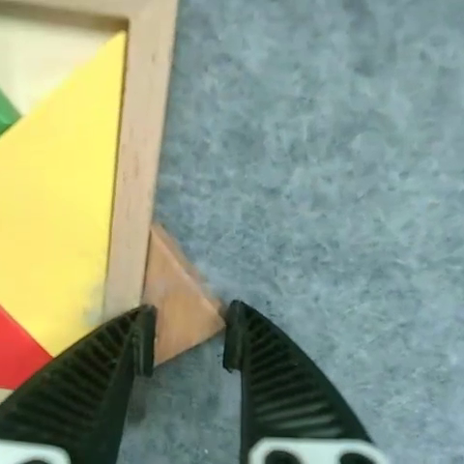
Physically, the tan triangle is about 3.3 cm in length.
